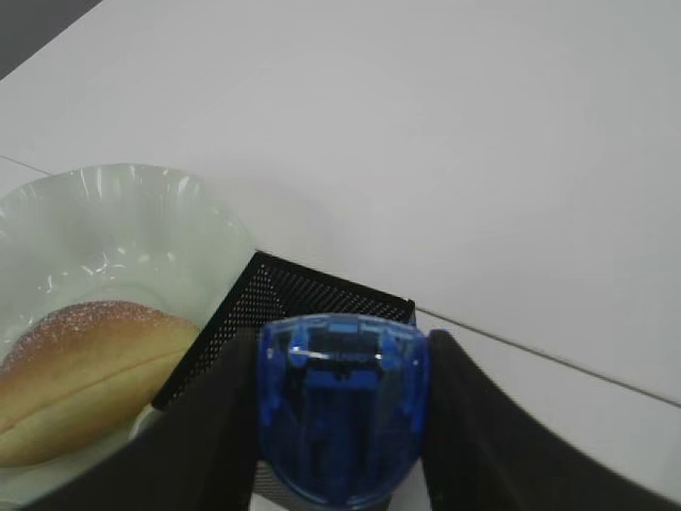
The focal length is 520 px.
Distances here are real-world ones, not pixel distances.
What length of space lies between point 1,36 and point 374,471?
1066 millimetres

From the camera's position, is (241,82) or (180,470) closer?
(180,470)

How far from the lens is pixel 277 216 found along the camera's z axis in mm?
378

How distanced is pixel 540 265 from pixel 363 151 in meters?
0.158

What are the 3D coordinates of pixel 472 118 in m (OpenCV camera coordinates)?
(0.102, -0.091, 0.408)

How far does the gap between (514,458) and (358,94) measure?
408 millimetres

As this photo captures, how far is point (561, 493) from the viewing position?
6.2 cm

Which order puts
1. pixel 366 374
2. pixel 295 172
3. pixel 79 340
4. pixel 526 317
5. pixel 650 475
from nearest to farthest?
pixel 366 374 → pixel 650 475 → pixel 79 340 → pixel 526 317 → pixel 295 172

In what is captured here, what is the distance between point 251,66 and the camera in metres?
0.500

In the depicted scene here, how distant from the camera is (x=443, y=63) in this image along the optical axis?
456 millimetres

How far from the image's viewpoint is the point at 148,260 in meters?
0.366

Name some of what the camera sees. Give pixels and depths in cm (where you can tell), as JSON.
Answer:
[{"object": "pale wavy plate", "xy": [118, 213], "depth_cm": 36.0}, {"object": "bread", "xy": [80, 367], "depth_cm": 25.7}, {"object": "black mesh holder", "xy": [310, 293]}, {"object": "blue sharpener", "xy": [343, 409], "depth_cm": 10.5}]

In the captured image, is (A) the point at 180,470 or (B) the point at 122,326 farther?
(B) the point at 122,326

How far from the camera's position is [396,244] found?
0.346 meters

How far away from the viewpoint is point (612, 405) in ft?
0.856

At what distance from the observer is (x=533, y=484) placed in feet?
0.209

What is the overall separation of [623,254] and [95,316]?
0.300 metres

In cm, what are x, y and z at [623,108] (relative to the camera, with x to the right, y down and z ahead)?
(20.7, -9.4, 38.9)
